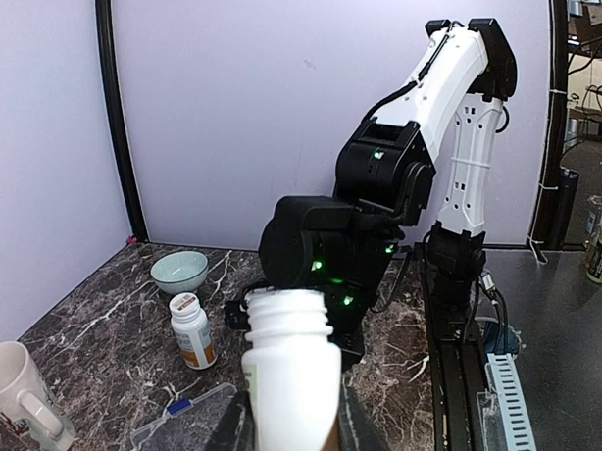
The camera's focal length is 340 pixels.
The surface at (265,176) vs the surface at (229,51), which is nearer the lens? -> surface at (229,51)
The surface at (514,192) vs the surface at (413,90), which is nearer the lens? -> surface at (413,90)
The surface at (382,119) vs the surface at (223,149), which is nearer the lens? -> surface at (382,119)
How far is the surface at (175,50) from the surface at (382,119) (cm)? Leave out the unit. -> 59.6
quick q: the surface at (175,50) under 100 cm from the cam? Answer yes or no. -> yes
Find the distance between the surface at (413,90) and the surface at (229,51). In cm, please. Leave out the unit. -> 49.4
